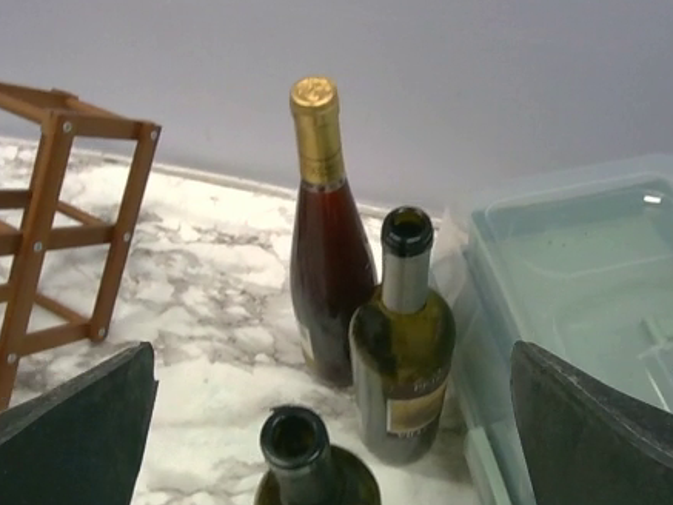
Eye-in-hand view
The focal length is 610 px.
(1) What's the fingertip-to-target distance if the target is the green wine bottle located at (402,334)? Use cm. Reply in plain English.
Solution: Measured at the fingertips, my distance to the green wine bottle located at (402,334) is 24.6 centimeters.
